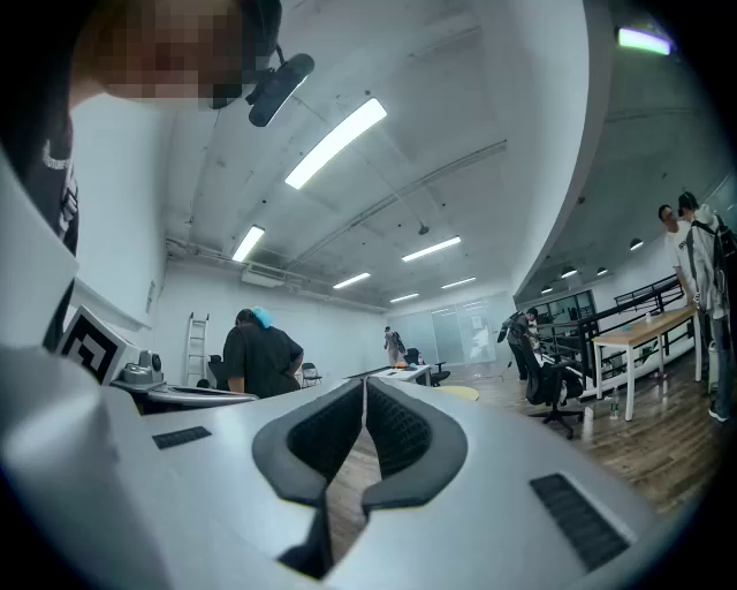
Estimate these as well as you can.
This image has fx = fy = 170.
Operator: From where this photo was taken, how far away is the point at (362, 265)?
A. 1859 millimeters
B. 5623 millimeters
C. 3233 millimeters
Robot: B
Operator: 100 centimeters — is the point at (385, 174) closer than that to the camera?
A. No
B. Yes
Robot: A
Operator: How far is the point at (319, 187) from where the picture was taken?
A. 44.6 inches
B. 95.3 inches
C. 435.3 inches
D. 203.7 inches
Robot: B
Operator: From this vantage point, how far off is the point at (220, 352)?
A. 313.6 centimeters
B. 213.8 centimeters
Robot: A
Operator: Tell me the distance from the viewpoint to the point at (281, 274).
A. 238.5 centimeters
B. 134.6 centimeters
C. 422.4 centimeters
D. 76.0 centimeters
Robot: C
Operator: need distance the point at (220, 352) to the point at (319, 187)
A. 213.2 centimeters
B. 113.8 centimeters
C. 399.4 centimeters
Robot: C
